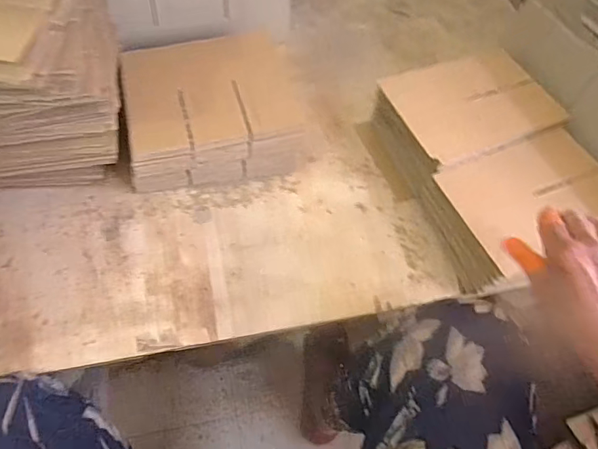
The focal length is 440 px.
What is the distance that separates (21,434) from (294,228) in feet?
1.266

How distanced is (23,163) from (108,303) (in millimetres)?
206

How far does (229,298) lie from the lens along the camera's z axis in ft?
1.761

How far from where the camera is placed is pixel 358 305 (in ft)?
1.805

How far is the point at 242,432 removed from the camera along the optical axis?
2.526 feet

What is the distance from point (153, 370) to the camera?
78.9cm

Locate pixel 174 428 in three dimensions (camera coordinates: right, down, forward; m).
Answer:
(-0.227, 0.369, 0.761)

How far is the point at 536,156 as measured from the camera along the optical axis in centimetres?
60.4

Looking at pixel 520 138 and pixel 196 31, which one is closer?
pixel 520 138

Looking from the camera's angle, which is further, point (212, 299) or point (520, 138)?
point (520, 138)

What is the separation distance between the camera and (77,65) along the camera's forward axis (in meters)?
0.456

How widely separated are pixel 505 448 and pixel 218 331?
0.301 m

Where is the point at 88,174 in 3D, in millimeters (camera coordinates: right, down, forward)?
(-298, -70, 591)

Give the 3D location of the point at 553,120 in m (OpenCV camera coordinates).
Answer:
(0.325, -0.133, 0.616)

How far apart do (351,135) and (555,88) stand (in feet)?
0.875

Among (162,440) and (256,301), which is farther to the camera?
(162,440)

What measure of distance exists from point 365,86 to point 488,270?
1.155 ft

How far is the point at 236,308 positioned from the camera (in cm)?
52.9

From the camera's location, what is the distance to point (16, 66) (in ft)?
1.225

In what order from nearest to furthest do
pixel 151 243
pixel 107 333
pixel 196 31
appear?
pixel 107 333
pixel 151 243
pixel 196 31

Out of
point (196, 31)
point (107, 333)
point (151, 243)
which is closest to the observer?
point (107, 333)

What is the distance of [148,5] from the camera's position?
25.89 inches

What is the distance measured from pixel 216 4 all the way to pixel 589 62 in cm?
51.2
